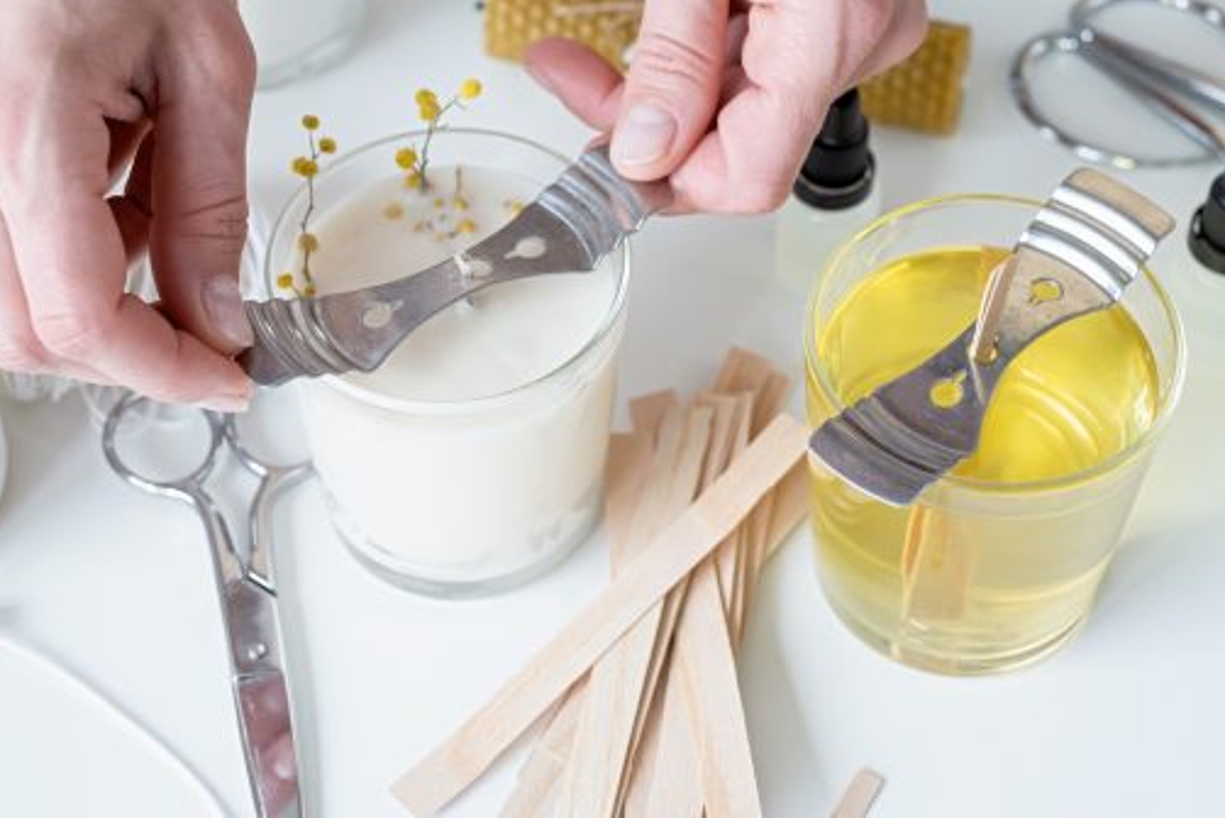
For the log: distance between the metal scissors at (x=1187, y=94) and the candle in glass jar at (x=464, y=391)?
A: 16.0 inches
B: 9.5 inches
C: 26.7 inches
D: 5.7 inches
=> B
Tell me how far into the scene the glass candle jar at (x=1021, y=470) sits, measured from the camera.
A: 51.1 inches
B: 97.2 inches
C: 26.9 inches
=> C
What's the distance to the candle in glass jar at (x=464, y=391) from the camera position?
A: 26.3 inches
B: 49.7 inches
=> A
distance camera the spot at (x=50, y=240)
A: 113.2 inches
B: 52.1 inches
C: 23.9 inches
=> C
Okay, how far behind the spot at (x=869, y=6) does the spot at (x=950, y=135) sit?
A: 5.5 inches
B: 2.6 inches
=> A
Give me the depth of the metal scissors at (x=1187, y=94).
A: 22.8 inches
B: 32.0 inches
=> B
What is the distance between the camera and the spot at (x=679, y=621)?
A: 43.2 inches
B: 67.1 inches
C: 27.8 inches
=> C
